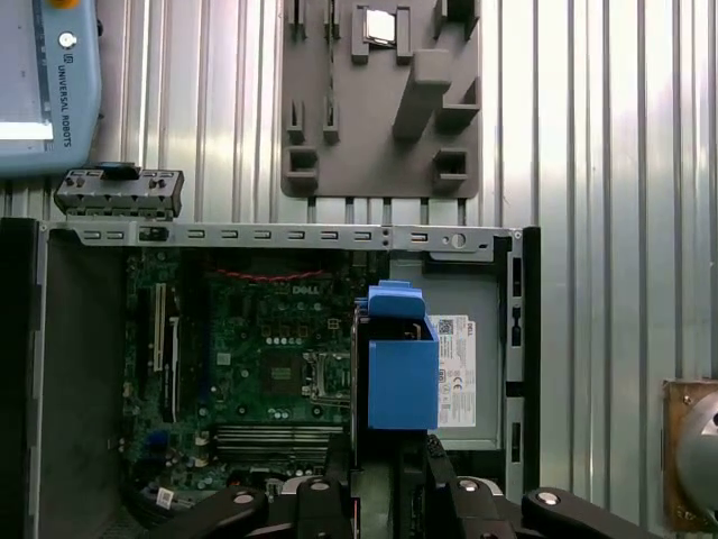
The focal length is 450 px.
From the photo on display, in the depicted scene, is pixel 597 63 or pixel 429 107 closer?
pixel 429 107

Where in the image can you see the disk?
(403, 364)

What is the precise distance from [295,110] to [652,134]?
38.7cm

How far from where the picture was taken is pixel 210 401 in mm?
441

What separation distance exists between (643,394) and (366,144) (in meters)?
0.40

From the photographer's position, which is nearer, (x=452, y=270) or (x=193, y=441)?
(x=452, y=270)

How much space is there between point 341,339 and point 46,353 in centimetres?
24.4

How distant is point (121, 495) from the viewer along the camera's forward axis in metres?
0.40

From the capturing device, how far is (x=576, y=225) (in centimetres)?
47.4

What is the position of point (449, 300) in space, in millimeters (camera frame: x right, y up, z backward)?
(63, -18, -310)

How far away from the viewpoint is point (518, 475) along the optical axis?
0.975ft

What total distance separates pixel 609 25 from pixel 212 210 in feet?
1.57

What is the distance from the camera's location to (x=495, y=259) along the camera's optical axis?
300 mm

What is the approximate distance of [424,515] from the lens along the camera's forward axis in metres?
0.13

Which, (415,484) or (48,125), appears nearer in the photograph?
(415,484)

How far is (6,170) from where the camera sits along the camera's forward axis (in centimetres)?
43.3

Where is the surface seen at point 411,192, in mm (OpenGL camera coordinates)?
(54, 86, -464)

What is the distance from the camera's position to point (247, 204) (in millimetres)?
464

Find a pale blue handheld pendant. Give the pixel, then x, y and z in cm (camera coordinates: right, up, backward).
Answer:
(45, 91), at (-30.9, 18.0, -43.2)
